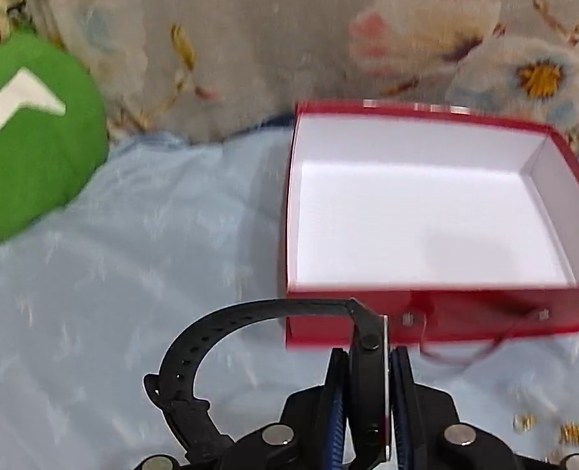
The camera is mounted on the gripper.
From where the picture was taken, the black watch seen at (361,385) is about 96 millimetres away.
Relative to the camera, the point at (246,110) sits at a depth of 548 millimetres.
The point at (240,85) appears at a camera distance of 517 millimetres.
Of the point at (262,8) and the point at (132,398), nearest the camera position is the point at (132,398).
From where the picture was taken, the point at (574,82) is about 412 millimetres away.
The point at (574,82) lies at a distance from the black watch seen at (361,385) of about 543 millimetres.
